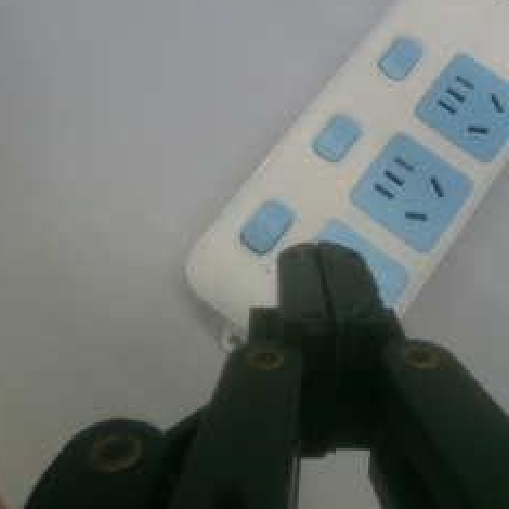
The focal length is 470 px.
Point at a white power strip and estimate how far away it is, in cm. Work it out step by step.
Pixel: (371, 180)
Edge pixels: (311, 108), (460, 231)
Span in the image = sqrt((460 - 311)**2 + (231 - 108)**2) = 193 px
Physical span ~ 7.0 cm
Distance from the camera = focal length * physical span / span in the image = 470 * 7.0 / 193 = 17.0 cm
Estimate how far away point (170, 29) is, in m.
0.210
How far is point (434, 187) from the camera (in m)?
0.170
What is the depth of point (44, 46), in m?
0.205
